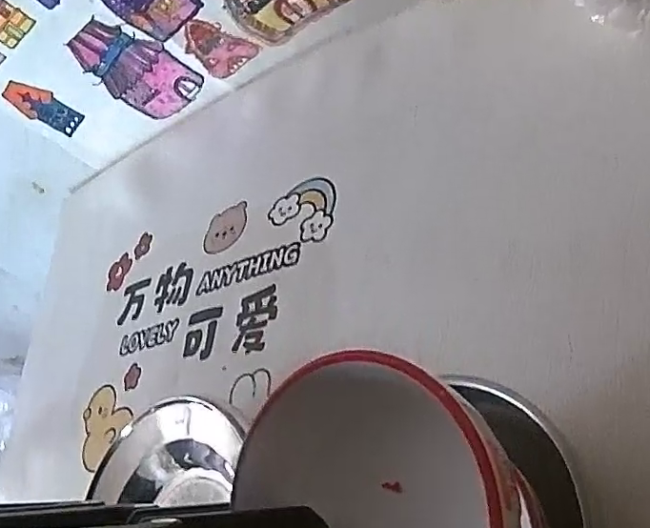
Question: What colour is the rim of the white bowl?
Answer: The rim of the white bowl is red.

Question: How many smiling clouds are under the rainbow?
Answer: Two clouds.

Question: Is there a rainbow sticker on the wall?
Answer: Yes, there is a rainbow sticker with clouds on the wall.

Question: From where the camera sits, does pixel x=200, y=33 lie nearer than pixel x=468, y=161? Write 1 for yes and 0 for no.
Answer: 0

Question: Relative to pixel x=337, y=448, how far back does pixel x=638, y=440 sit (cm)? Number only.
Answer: 4.0

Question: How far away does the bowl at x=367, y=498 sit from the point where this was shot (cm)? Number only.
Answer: 17.4

